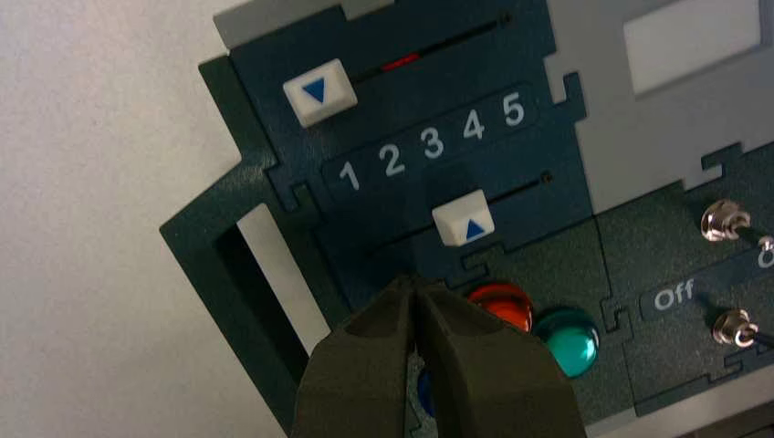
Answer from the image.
(1) After a horizontal mirror of the image, is the white bottom slider cap at pixel column 464, row 218 found to the left or right of the white top slider cap at pixel column 320, row 94?
(a) right
(b) left
Solution: (b) left
(2) To check whether a tray fits between them, you run a ruler from the white top slider cap at pixel column 320, row 94 toward the white bottom slider cap at pixel column 464, row 218. Which way in the picture does it point, right or left?
(a) right
(b) left
Solution: (a) right
(3) With y measured upward from the image's bottom edge, is the y of the white top slider cap at pixel column 320, row 94 less than the y of the white bottom slider cap at pixel column 464, row 218?
(a) no
(b) yes
Solution: (a) no
